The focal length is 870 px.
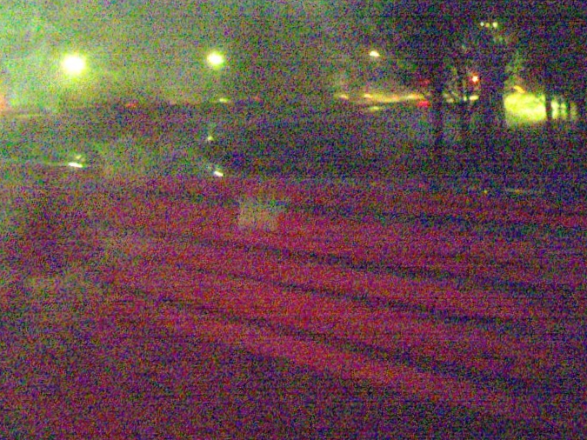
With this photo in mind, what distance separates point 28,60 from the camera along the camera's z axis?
14719 mm

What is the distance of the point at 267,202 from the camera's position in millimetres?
8534

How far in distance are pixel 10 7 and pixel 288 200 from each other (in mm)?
8300

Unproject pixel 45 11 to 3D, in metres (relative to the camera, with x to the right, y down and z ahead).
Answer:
(-3.96, -3.31, 14.60)

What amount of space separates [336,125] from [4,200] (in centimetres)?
6405

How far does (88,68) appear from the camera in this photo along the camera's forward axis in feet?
48.5

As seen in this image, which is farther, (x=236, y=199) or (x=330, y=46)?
(x=330, y=46)

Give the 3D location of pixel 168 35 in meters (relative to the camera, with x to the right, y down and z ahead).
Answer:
(-2.33, -3.41, 16.77)

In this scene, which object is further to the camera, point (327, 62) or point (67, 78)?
point (327, 62)

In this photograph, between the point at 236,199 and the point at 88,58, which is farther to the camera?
the point at 88,58

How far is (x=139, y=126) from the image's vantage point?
215 feet

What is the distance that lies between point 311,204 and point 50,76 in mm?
8244

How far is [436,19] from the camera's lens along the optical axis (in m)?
36.0

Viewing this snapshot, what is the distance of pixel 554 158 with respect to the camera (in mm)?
48427

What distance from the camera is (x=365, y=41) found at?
120 feet

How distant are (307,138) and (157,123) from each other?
16.6 metres

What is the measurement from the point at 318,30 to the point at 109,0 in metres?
20.6

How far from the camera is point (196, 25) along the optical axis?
1700 cm

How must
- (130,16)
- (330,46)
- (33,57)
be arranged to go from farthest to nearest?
(330,46)
(130,16)
(33,57)

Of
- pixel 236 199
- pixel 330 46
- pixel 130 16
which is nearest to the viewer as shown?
pixel 236 199

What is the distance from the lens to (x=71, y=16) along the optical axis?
14.6 meters

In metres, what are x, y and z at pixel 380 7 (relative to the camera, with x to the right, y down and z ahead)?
(3.68, -8.80, 36.31)

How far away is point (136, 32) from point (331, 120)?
177 ft
